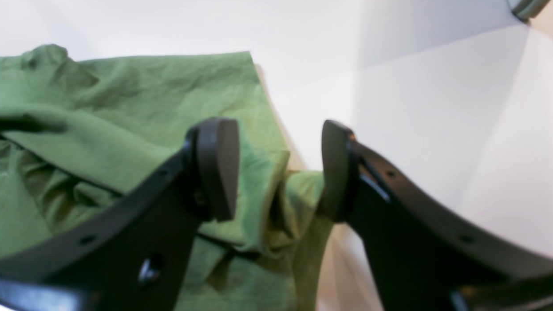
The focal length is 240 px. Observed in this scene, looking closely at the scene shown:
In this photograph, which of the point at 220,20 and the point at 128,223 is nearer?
the point at 128,223

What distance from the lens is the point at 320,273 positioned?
165 millimetres

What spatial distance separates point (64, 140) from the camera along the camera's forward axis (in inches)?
7.16

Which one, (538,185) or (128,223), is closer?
(128,223)

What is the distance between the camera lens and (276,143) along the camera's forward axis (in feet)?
0.617

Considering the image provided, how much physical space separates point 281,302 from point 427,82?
0.214 meters

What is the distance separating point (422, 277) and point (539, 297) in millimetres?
22

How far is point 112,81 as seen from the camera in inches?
8.07

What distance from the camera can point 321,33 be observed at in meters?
0.229

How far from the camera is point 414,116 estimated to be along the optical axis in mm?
204

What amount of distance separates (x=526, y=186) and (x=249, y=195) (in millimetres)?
217

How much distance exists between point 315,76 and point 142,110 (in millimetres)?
148

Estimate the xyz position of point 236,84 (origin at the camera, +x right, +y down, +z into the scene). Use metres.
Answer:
(-0.034, -0.061, 0.209)

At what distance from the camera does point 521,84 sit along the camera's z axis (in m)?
0.217

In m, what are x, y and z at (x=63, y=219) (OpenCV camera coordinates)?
(-0.147, 0.044, 0.168)

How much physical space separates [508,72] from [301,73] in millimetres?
195

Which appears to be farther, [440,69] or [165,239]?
[440,69]

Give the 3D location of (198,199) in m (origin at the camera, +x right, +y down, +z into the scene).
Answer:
(-0.029, 0.016, 0.090)

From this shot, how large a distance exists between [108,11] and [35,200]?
17.8 centimetres

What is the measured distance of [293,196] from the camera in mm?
154

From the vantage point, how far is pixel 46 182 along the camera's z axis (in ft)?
0.578
